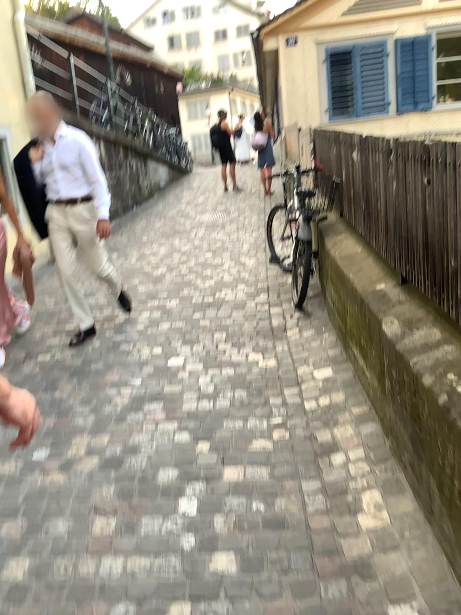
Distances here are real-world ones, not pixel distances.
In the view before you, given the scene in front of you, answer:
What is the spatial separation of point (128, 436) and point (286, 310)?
193 centimetres

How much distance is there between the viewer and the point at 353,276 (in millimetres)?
2938

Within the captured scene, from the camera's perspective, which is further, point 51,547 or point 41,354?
point 41,354

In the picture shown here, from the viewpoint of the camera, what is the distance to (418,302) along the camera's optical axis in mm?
2288

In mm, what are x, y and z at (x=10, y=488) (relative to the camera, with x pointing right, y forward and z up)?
(-961, 2412, -789)

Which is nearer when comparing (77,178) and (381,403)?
(381,403)

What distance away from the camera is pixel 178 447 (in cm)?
263

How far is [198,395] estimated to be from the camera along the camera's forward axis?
313 centimetres

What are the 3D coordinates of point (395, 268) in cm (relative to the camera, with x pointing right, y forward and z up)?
(77, 258, 18)

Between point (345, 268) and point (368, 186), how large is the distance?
47 centimetres

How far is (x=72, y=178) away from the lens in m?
3.79

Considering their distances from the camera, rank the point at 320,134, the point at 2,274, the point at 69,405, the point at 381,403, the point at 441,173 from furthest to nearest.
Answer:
the point at 320,134 > the point at 2,274 > the point at 69,405 > the point at 381,403 > the point at 441,173

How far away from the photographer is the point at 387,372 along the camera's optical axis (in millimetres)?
2198

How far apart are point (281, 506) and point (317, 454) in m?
0.36

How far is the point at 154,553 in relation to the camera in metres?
1.99

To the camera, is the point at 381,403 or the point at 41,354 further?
the point at 41,354

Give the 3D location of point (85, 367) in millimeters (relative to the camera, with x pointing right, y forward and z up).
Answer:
(-949, 3604, -388)

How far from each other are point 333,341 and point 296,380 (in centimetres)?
56

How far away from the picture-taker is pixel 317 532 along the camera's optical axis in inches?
79.6

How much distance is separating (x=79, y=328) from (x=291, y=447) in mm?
2121

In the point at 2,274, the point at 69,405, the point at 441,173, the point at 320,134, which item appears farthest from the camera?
the point at 320,134

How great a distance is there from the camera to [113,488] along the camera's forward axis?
2.36 m

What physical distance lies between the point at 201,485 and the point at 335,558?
66cm
